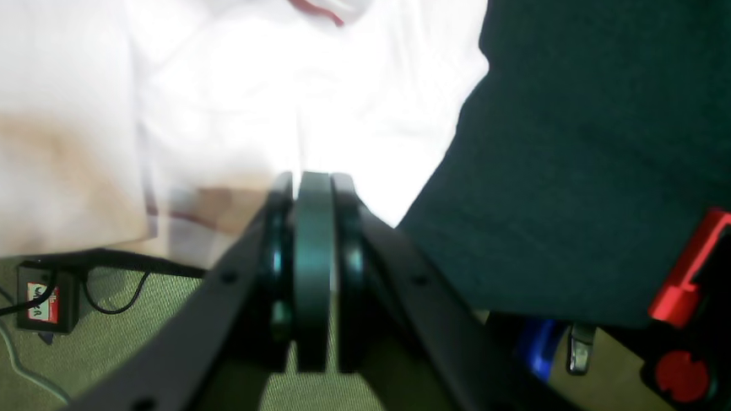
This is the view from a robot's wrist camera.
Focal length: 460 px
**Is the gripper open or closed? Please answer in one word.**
Closed

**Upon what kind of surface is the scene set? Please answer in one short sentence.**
The scene is set on a surface covered with dark green fabric, above a greenish-grey floor.

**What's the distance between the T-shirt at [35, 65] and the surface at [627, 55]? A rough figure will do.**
~0.20 m

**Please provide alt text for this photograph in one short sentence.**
A robotic gripper is positioned over a white and tan garment lying on dark green fabric.

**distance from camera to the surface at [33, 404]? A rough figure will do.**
~0.93 m

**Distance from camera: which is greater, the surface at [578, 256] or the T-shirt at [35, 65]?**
The surface at [578, 256]

